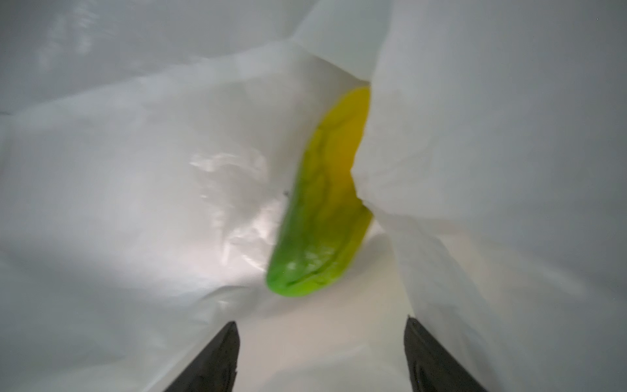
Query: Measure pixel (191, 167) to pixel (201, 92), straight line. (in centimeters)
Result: 4.5 centimeters
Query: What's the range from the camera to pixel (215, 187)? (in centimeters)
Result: 15.3 centimeters
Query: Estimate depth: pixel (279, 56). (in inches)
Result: 5.1 inches
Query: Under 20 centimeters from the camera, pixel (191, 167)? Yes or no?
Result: Yes
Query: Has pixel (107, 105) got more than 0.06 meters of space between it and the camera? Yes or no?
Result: Yes
